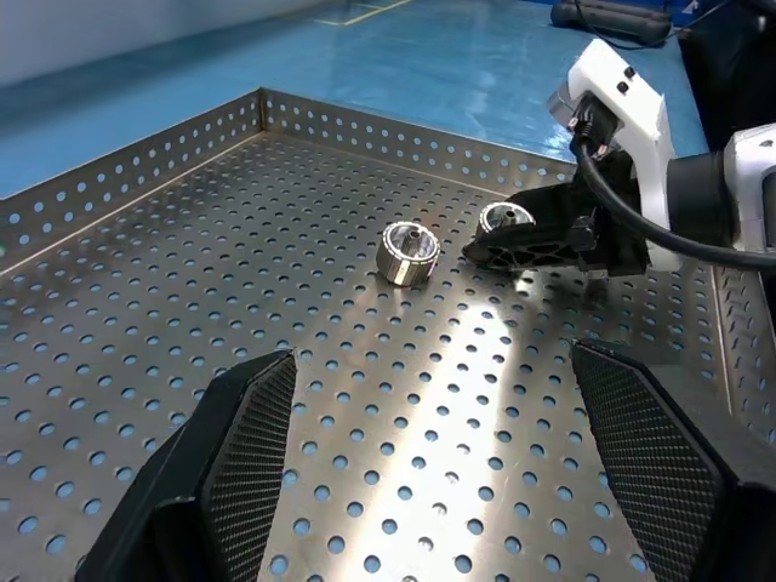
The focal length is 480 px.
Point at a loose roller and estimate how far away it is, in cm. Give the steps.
Location: (408, 251)
Edge pixels: (378, 246), (435, 263)
Size in pixels = sqrt((435 - 378)^2 + (263 - 246)^2) = 59 px
Physical size ≈ 3.4 cm
Distance = focal length * physical size / size in pixels = 480 * 3.4 / 59 = 27.7 cm
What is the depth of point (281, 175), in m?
0.371
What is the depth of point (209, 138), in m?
0.377
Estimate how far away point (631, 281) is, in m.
0.300
